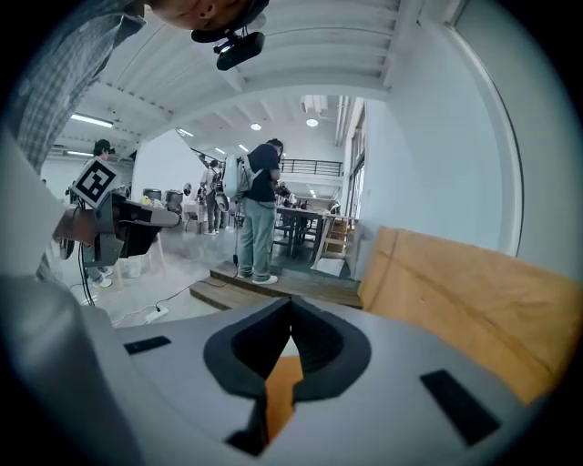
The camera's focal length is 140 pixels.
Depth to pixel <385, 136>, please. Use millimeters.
1315 millimeters
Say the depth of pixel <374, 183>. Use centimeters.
174.1 centimeters
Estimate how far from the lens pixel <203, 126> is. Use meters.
6.008 meters
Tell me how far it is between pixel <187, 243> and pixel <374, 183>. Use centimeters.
336.4 centimeters
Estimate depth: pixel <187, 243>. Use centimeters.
228.7 centimeters
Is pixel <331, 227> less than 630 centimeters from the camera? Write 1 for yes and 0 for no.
1
